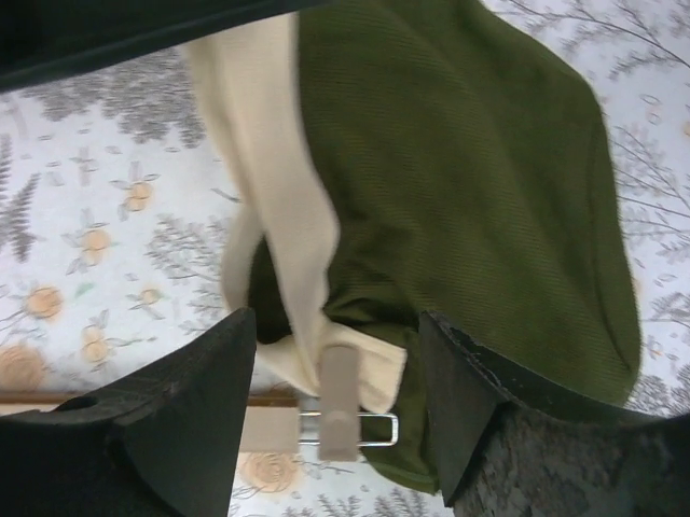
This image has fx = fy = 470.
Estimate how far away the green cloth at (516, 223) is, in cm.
25.6
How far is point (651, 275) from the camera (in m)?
0.262
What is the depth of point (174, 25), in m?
0.092
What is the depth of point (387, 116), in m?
0.237
